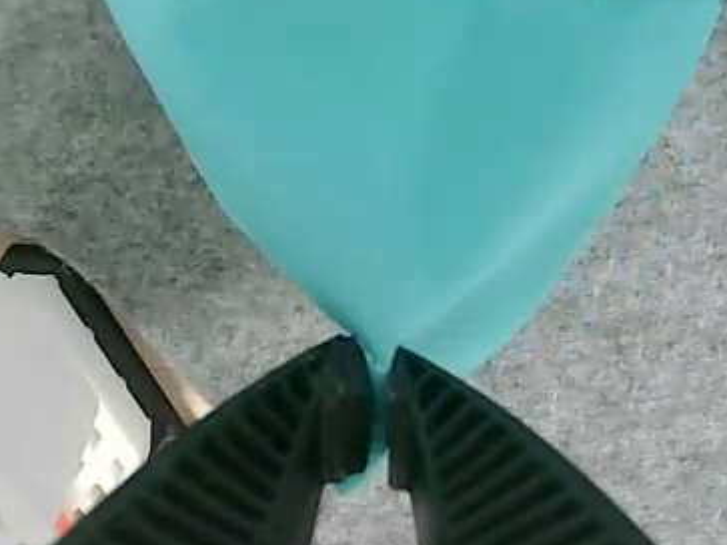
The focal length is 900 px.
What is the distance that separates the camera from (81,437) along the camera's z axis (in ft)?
0.686

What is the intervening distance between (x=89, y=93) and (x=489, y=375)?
4.81 inches

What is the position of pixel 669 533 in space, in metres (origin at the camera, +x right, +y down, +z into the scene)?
(0.092, 0.078, 0.270)

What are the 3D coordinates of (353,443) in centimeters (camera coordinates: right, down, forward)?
(-0.1, 2.4, 12.8)

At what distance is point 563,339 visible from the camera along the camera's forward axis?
0.239 m

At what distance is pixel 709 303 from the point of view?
237 millimetres

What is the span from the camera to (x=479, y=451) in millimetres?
109

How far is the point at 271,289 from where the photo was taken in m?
0.228

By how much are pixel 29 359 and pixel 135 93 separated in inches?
2.45

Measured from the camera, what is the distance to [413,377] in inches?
5.00

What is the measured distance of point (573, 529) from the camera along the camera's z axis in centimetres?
9.4

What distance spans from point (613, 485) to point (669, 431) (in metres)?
0.023

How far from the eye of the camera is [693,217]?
226mm

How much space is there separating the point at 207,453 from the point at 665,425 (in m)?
0.179

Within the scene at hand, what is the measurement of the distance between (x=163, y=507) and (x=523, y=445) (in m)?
0.042

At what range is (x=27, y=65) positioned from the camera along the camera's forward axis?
0.664 ft

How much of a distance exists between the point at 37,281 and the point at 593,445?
153 mm

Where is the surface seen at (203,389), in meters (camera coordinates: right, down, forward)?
(-0.041, 0.030, 0.239)
